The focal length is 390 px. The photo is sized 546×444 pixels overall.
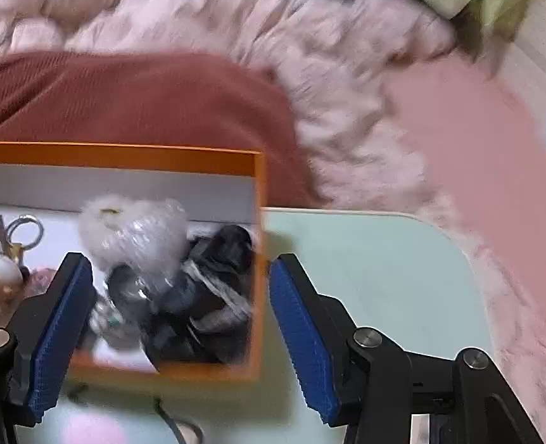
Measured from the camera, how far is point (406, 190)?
444mm

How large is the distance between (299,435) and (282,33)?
1.497 feet

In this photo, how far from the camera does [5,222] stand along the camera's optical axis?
9.96 inches

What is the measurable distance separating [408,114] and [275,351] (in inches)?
22.45

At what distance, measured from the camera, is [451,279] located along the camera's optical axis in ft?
0.896

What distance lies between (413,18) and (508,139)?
1.192ft

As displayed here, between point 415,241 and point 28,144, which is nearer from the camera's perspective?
point 28,144

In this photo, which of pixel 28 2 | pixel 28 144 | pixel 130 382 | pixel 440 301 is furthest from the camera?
pixel 28 2

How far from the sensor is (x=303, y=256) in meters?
0.277

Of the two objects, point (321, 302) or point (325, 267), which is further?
point (325, 267)

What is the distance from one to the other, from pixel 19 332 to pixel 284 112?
1.128 ft

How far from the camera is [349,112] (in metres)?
0.459

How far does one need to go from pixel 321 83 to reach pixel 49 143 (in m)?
0.324

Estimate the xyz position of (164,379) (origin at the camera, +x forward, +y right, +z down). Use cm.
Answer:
(16.6, -4.6, 7.4)

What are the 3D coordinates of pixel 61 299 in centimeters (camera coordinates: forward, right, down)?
(8.1, -4.8, 2.0)

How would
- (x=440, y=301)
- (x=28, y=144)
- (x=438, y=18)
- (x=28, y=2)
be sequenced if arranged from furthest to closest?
(x=438, y=18) > (x=28, y=2) > (x=440, y=301) > (x=28, y=144)

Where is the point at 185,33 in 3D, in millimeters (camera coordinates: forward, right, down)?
(514, -120, -276)

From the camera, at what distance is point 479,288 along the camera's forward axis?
271 millimetres

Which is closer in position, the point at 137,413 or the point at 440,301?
the point at 137,413

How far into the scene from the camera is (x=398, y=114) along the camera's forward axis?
2.174 ft

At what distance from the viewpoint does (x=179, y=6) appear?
20.05 inches

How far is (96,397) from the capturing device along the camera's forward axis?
193 mm

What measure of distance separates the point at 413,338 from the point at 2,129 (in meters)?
0.363
